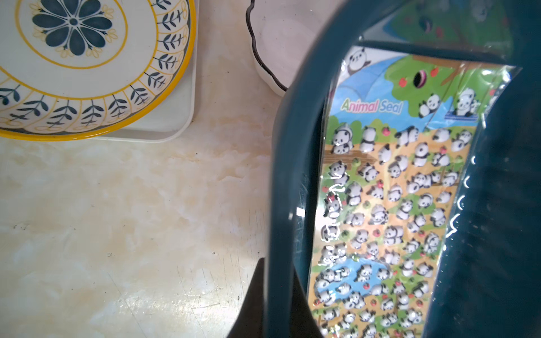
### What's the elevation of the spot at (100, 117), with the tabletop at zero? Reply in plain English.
Relative to the tabletop, the height of the spot at (100, 117) is 1.9 cm.

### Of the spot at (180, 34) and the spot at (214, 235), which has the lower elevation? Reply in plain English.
The one that's lower is the spot at (214, 235).

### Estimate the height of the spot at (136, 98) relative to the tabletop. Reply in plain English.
Measured up from the tabletop, the spot at (136, 98) is at 1.5 cm.

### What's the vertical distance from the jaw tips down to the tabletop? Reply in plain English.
To bring its tips level with the tabletop, the hand must descend 11.8 cm.

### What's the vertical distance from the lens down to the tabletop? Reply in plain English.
The lens's height over the tabletop is 21.1 cm.

